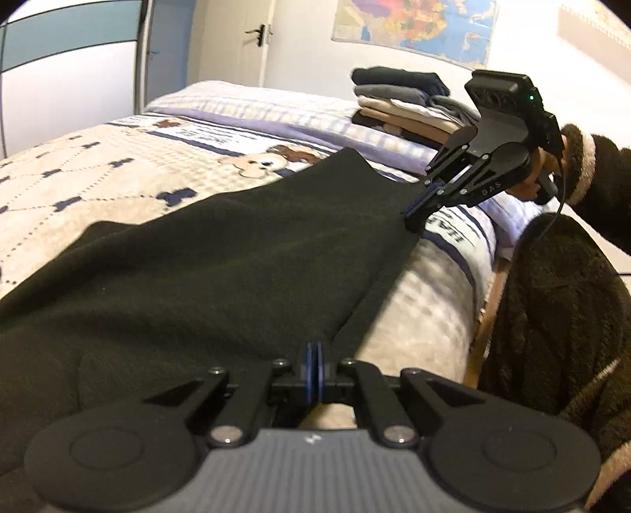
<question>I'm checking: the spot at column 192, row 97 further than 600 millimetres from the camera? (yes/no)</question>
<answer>yes</answer>
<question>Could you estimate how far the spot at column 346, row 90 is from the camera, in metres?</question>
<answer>Around 1.637 metres.</answer>
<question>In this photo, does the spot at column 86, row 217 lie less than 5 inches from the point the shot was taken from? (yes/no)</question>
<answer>no</answer>
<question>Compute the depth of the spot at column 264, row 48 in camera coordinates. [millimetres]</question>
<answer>1630 millimetres.</answer>
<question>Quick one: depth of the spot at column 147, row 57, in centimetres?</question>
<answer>Maybe 240.6 centimetres.</answer>
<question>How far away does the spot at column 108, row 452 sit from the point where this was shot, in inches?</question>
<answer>About 1.7 inches from the camera.</answer>
